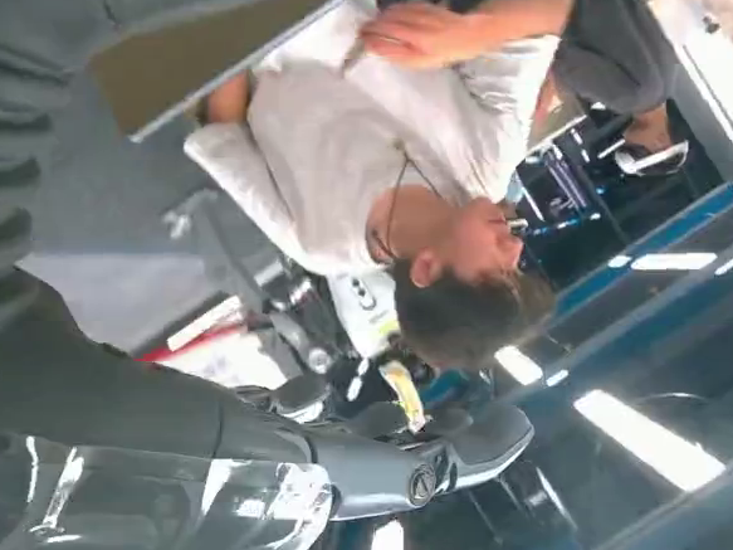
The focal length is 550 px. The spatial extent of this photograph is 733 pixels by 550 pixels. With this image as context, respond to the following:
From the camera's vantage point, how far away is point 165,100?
266 millimetres

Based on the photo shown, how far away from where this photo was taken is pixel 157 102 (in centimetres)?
26.7

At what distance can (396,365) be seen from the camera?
2.062 meters

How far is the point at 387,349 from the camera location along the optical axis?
2.141 m
